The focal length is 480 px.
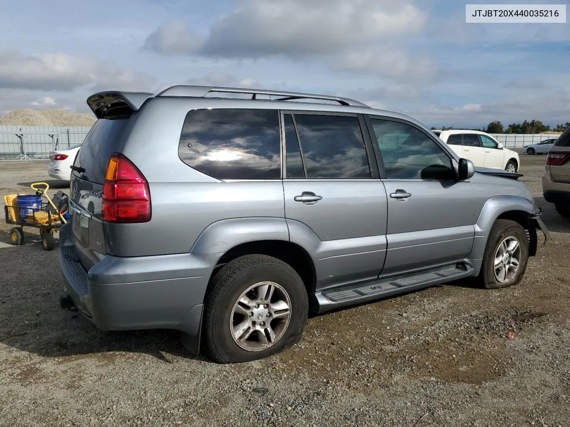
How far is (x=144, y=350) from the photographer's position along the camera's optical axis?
144 inches

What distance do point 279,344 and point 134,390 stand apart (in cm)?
103

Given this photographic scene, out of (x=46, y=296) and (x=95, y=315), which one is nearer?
(x=95, y=315)

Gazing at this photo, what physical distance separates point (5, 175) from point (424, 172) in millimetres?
17553

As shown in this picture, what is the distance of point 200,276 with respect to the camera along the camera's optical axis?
124 inches

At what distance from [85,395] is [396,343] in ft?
7.39

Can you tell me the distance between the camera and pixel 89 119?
249 feet

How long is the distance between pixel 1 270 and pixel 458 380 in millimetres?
5128

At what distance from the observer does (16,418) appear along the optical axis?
2.78m

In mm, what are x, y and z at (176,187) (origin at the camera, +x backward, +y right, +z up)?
(-3064, -689, 162)

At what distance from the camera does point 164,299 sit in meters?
3.07

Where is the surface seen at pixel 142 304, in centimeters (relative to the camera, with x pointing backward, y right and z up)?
(-303, -89, -57)

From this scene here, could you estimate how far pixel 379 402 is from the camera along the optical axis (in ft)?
9.73

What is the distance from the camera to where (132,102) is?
10.4 feet

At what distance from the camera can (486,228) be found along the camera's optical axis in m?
4.74

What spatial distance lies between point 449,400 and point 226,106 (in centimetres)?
242

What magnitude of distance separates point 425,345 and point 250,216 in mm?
1727

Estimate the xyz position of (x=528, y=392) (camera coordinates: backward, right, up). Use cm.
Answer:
(-309, 156, -114)

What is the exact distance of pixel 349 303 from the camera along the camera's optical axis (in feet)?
12.4

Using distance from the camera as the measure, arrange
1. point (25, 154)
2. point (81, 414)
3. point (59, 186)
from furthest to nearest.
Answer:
point (25, 154) > point (59, 186) > point (81, 414)

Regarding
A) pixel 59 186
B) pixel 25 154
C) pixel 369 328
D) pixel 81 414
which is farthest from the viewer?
pixel 25 154

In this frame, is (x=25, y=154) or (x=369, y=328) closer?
(x=369, y=328)
